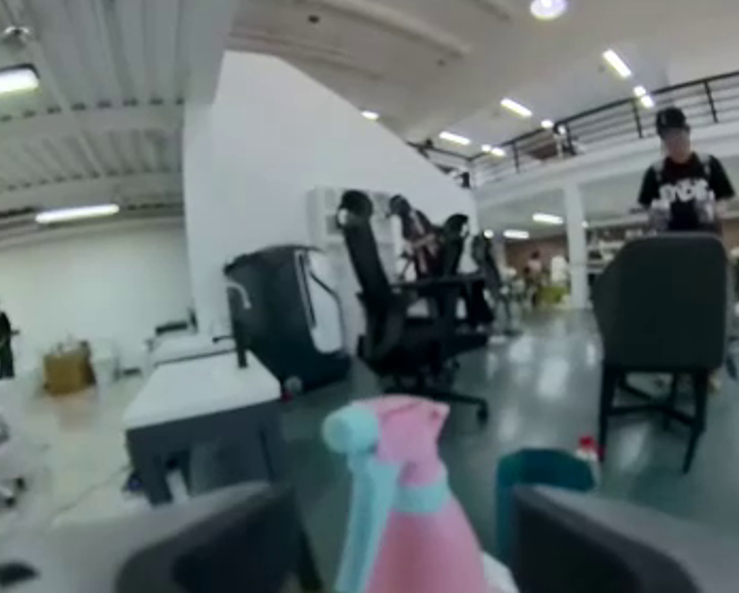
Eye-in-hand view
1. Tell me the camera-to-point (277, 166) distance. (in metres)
around 3.3 m
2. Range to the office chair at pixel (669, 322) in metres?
around 0.7 m
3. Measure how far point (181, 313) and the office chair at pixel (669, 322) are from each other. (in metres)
around 6.0 m
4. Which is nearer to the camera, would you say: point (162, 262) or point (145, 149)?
point (145, 149)
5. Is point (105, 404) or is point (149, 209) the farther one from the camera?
point (149, 209)
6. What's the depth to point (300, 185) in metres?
around 3.5 m
